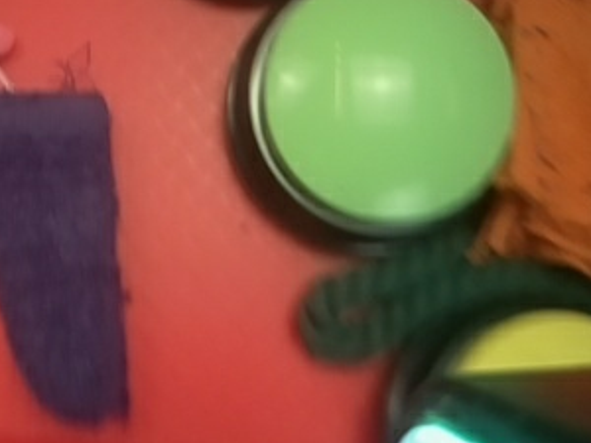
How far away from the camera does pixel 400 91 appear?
0.631ft

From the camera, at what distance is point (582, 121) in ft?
0.689

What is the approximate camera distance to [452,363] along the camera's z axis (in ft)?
0.651

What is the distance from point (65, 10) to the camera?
212 mm

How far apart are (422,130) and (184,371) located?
0.103 metres

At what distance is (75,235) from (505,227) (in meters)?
0.132

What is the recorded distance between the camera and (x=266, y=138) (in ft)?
0.630

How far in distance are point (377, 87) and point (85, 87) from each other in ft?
0.308

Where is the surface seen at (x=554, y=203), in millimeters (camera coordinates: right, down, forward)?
(75, -5, 205)

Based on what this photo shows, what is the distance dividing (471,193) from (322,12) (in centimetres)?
6.7

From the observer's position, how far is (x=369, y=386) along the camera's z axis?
0.217 metres

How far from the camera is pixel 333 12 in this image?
0.192 m

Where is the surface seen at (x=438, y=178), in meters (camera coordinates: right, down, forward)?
(0.040, -0.012, 0.195)

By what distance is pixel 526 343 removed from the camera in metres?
0.199

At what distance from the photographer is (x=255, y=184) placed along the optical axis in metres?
0.208

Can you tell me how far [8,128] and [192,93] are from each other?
0.201ft

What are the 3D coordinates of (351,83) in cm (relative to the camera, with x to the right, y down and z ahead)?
(1.6, -3.9, 19.1)

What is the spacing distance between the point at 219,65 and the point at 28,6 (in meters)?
0.068
